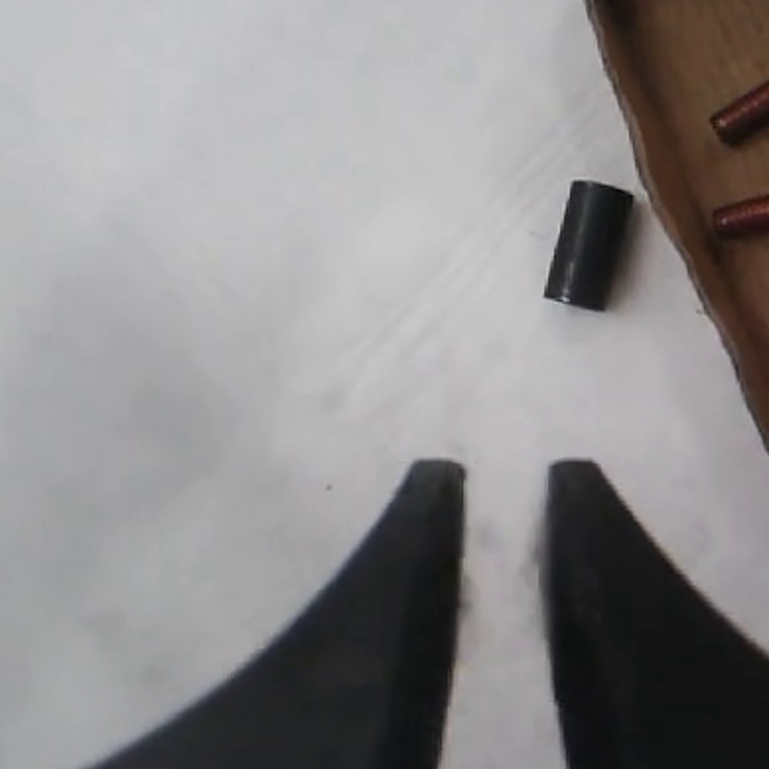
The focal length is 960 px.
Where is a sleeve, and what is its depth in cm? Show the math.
Pixel: (588, 243)
Edges: (575, 307), (606, 185)
Size in pixels = sqrt((606 - 575)^2 + (307 - 185)^2) = 126 px
Real size ≈ 3.5 cm
Depth = focal length * real size / size in pixels = 960 * 3.5 / 126 = 26.7 cm
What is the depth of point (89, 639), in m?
0.30
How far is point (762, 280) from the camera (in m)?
0.26
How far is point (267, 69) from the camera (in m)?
0.31
